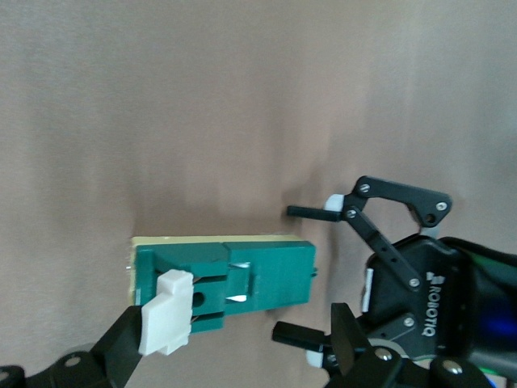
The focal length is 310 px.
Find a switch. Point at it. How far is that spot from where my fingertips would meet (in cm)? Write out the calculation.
Where the fingertips would meet: pixel (239, 309), depth ≈ 16.4 cm
Switch: pixel (266, 271), depth ≈ 20.3 cm
Forward = object depth − fingertip depth = 20.3 − 16.4 = 3.9 cm
Right of the fingertips ≈ 1.5 cm
Down from the fingertips ≈ -1.1 cm
Straight-line distance = √(forward² + right² + down²) = √(3.9² + 1.5² + (-1.1)²) = 4.3 cm
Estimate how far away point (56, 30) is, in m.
0.159
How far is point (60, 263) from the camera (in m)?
0.176
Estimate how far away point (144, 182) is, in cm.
18.9
